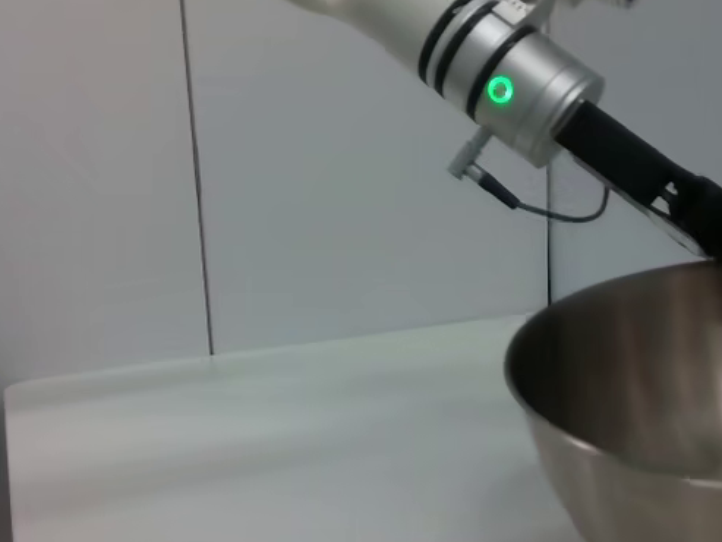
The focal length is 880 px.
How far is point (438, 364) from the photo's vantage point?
2.677 ft

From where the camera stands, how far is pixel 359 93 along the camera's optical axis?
2.960 ft

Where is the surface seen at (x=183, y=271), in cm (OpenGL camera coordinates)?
(-17.1, -0.1, -86.4)

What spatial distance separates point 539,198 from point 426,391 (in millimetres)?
368

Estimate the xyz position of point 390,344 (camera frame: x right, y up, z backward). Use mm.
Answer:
(30, -75, -897)

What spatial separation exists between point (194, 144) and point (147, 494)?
1.363 feet

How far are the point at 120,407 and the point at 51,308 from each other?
159mm

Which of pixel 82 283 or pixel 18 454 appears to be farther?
pixel 82 283

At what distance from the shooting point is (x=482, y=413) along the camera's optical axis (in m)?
0.647

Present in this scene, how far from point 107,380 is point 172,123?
0.798 feet

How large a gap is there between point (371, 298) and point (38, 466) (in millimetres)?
431

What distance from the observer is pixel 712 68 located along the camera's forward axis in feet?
2.502

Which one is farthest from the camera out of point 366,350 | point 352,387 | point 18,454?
point 366,350

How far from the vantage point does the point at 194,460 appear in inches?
22.67

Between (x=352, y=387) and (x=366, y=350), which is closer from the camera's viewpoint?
(x=352, y=387)

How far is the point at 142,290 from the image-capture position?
85.2cm

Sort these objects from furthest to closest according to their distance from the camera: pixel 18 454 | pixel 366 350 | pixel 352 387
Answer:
1. pixel 366 350
2. pixel 352 387
3. pixel 18 454

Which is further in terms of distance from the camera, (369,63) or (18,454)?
(369,63)

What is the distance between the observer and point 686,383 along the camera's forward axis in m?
0.453

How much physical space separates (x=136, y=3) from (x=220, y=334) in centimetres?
31.6

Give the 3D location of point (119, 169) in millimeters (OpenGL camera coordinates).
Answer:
(-221, 93, -827)

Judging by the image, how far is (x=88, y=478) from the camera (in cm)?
55.3

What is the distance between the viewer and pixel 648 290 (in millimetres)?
462
